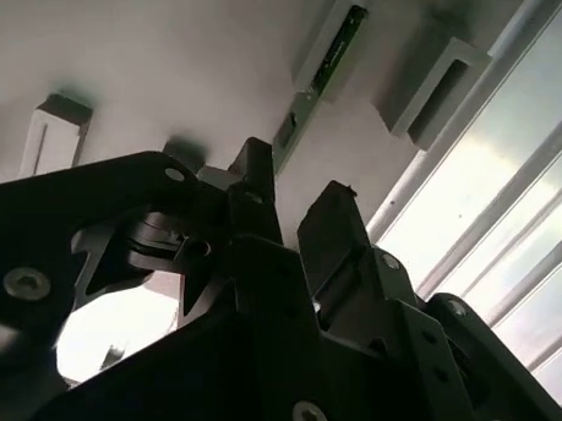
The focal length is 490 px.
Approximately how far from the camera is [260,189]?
12.5 cm

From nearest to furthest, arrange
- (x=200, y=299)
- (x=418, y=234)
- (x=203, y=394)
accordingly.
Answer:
(x=203, y=394) → (x=200, y=299) → (x=418, y=234)

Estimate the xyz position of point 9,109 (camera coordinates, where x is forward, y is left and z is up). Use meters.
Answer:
(0.181, 0.104, 0.039)

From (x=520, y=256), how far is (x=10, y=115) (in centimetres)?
22.6

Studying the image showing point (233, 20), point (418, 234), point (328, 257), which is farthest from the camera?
point (418, 234)

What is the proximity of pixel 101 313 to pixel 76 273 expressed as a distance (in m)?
0.18

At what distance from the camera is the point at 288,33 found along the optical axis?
0.546 ft

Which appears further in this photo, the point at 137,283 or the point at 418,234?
the point at 418,234

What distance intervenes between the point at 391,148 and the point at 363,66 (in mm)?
35

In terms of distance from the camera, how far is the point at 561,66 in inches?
7.08

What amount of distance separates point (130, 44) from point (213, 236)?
0.09 m

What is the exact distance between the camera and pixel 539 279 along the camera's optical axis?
0.23 metres

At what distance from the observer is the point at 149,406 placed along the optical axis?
6.4 cm

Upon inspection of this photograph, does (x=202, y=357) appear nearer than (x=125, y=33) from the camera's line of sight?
Yes

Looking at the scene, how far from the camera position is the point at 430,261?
0.746 feet

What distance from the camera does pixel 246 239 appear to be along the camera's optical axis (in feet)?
0.32

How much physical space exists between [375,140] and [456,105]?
0.04m

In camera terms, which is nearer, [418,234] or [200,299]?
[200,299]

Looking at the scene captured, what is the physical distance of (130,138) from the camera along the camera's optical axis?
18.6 cm

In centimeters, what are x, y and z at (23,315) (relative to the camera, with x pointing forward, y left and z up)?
(6.4, 3.5, -1.4)

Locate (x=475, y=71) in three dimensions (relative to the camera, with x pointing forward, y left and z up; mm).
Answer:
(153, -60, 43)

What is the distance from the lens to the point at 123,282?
102 millimetres
